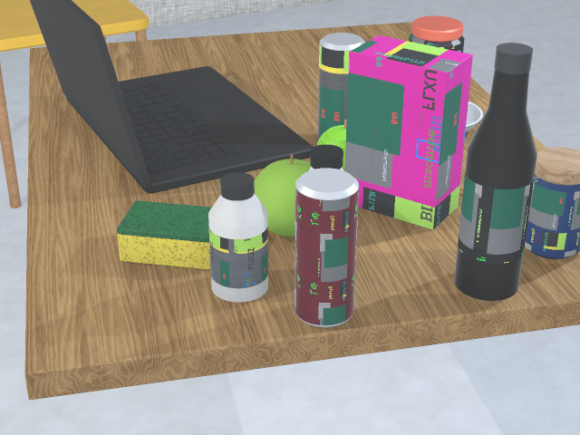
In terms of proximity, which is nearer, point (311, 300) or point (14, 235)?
point (311, 300)

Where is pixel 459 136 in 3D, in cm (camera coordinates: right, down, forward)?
(17.3, -8.3, 100.0)

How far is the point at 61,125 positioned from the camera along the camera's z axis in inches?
48.83

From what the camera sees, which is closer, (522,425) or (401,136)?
(401,136)

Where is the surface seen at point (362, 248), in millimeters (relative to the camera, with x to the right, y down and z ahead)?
(73, 31, 978)

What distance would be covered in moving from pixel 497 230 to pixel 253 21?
10.630 ft

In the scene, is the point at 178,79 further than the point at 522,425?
No

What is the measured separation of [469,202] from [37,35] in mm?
1783

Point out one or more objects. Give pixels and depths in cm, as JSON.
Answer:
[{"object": "sponge", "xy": [165, 235], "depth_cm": 92.9}, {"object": "box", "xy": [407, 128], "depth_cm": 97.7}]

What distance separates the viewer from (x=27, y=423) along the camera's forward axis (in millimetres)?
1851

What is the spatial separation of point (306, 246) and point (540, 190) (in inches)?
9.99

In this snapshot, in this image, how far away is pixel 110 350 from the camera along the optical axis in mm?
831

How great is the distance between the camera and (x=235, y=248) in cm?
86.7

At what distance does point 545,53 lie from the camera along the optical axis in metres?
3.655

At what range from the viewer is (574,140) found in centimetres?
297.7

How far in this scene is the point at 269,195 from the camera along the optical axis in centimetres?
95.8

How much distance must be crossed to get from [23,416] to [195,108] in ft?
2.917

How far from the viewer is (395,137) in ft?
3.245
